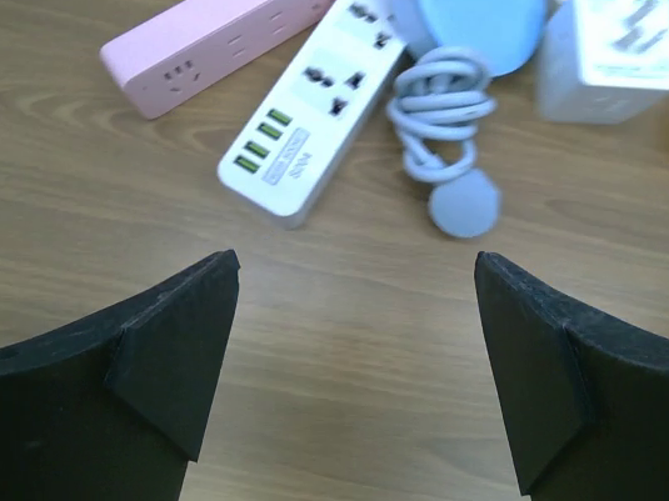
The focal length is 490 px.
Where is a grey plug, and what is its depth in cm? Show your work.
Location: (462, 204)
Edges: (434, 222), (499, 191)
Apparent size = sqrt((499 - 434)^2 + (222 - 191)^2) = 72 px
Physical size: about 3.8 cm
Distance = focal length * physical size / apparent size = 490 * 3.8 / 72 = 25.9 cm
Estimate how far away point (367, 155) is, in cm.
29.5
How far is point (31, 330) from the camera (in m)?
0.25
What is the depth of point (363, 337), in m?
0.27
